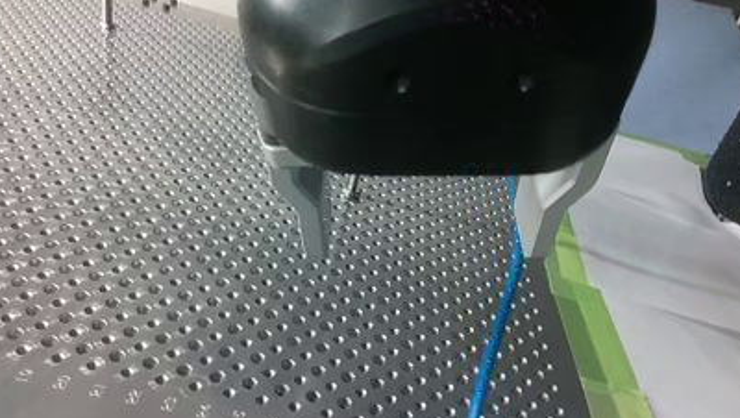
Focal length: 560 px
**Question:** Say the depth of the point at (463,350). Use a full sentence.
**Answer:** Along the camera's viewing axis, the point at (463,350) is 416 mm out.

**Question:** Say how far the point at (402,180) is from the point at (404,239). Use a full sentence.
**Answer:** The Euclidean distance from the point at (402,180) to the point at (404,239) measures 106 mm.

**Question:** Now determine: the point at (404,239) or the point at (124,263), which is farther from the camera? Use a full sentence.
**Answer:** Of the point at (404,239) and the point at (124,263), the one farther from the camera is the point at (404,239).

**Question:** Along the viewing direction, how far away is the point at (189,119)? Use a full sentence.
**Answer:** From where the picture was taken, the point at (189,119) is about 594 mm away.

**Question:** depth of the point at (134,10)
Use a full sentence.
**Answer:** The point at (134,10) has a depth from the camera of 794 mm.

